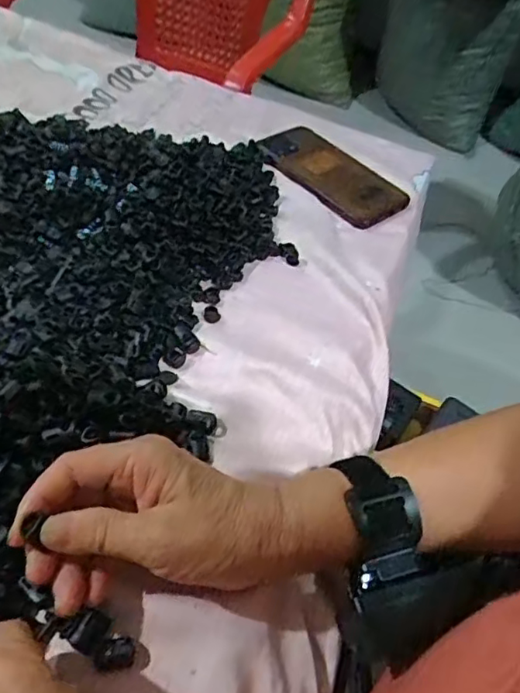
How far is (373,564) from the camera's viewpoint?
0.304 m

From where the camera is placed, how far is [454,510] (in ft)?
1.042

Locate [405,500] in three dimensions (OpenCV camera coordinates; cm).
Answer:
(7.7, 8.2, 29.9)

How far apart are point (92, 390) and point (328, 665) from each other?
0.707ft

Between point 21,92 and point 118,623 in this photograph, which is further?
point 21,92

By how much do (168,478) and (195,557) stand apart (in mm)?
40

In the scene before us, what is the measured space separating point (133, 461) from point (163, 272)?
200mm

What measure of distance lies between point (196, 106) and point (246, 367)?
0.383 meters

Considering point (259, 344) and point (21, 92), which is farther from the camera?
point (21, 92)

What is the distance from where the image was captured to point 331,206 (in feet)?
1.828

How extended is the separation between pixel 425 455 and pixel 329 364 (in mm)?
118

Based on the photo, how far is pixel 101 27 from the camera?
6.875 feet

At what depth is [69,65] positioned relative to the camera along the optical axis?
2.217ft

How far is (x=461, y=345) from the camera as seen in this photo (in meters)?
1.216

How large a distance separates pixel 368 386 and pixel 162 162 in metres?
0.264

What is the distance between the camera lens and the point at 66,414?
34.5 cm

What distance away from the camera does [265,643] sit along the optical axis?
308 mm

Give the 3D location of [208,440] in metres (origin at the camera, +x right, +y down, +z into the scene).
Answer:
(-0.034, 0.062, 0.375)

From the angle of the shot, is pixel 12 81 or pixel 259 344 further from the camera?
pixel 12 81

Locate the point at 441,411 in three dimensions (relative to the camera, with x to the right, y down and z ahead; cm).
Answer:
(23.7, 8.5, 73.7)

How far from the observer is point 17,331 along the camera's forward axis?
1.239ft

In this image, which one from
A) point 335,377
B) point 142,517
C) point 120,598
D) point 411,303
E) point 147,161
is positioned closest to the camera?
point 142,517

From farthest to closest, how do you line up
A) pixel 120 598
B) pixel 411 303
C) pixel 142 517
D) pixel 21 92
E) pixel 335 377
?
1. pixel 411 303
2. pixel 21 92
3. pixel 335 377
4. pixel 120 598
5. pixel 142 517
